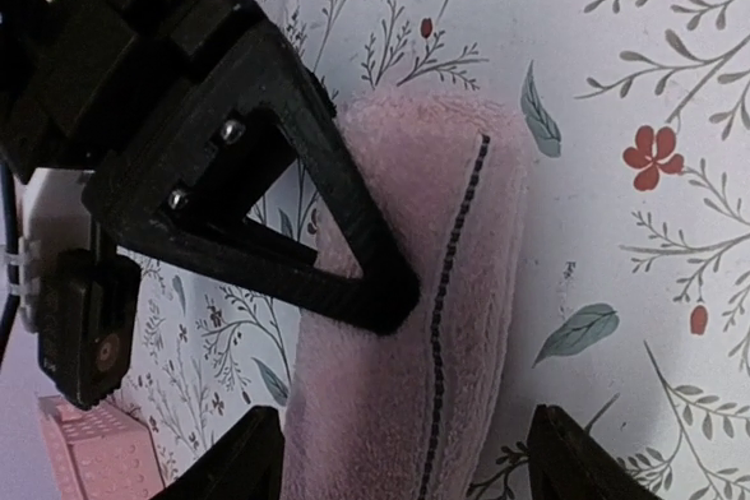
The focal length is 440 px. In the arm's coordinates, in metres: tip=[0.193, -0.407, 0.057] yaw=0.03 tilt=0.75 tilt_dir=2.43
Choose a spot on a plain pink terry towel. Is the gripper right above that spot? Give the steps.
Plain pink terry towel: at (389, 413)
Spot straight below the gripper: (441, 405)
Error right in the picture ≈ -0.013 m
Error up in the picture ≈ -0.004 m
Picture right, in the arm's axes = (cos(yaw), sin(yaw)) = (cos(0.03), sin(0.03)) = (1.000, 0.030)
Picture up, in the arm's axes = (-sin(yaw), cos(yaw)) = (-0.030, 1.000)
Move = error right · picture right + error up · picture up = -0.013 · (1.000, 0.030) + (-0.004) · (-0.030, 1.000) = (-0.013, -0.004) m
Goal = tip + move = (0.193, -0.407) + (-0.013, -0.004) = (0.180, -0.411) m
Distance to move = √((-0.013)² + (-0.004)²) = 0.014 m
Lined up (within 0.02 m)? 0.014 < 0.02, so yes
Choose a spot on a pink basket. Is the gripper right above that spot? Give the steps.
Pink basket: at (100, 450)
Spot straight below the gripper: (441, 405)
Error right in the picture ≈ -0.301 m
Error up in the picture ≈ -0.139 m
Picture right, in the arm's axes = (cos(yaw), sin(yaw)) = (cos(0.03), sin(0.03)) = (1.000, 0.030)
Picture up, in the arm's axes = (-sin(yaw), cos(yaw)) = (-0.030, 1.000)
Move = error right · picture right + error up · picture up = -0.301 · (1.000, 0.030) + (-0.139) · (-0.030, 1.000) = (-0.297, -0.148) m
Goal = tip + move = (0.193, -0.407) + (-0.297, -0.148) = (-0.104, -0.555) m
Distance to move = √((-0.297)² + (-0.148)²) = 0.332 m
Lined up (within 0.02 m)? 0.332 ≥ 0.02, so no
